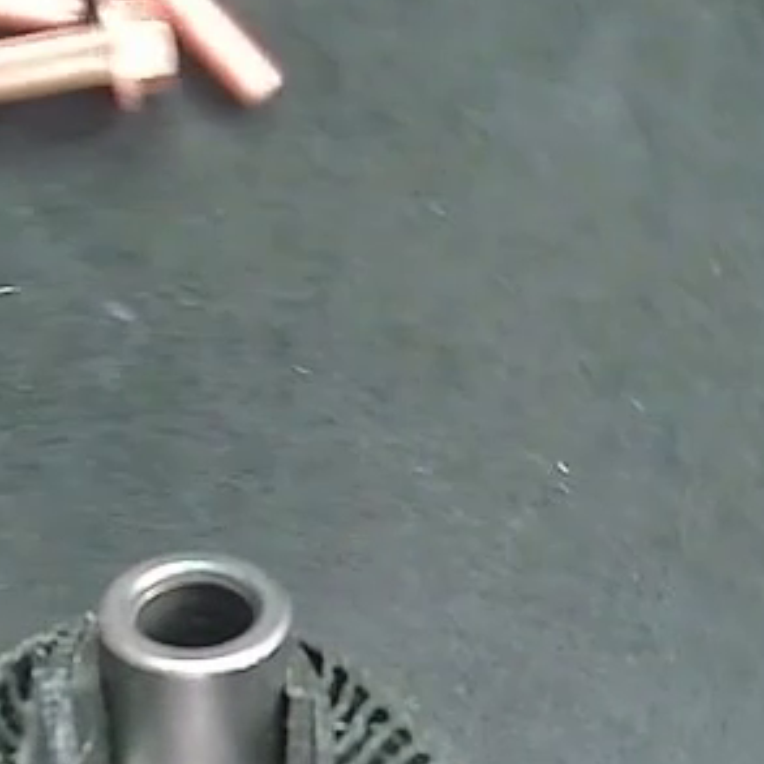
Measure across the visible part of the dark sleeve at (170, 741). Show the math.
Actual size ~ 1.9 cm
Edges: (108, 744), (285, 736)
Size in pixels = sqrt((285 - 108)**2 + (744 - 736)**2) = 177 px
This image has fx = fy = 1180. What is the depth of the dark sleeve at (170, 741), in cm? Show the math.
Depth = focal length * actual size / size in pixels = 1180 * 1.9 / 177 = 12.7 cm
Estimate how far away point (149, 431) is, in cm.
22.5
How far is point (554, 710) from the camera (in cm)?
24.5
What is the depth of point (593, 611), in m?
0.245
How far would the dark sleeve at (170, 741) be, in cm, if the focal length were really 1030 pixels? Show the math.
Depth = focal length * actual size / size in pixels = 1030 * 1.9 / 177 = 11.1 cm
